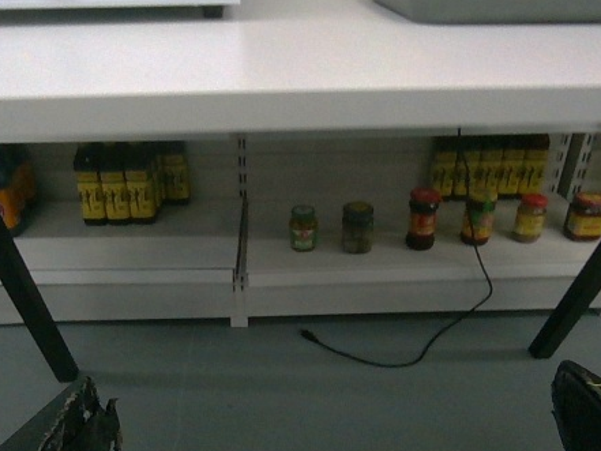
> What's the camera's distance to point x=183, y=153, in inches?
56.6 inches
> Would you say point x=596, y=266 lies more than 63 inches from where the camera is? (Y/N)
N
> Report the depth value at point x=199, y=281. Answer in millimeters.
1204 millimeters
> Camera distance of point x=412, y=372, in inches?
45.9 inches
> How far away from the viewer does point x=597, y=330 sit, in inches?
52.0 inches
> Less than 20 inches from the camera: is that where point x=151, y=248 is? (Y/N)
N
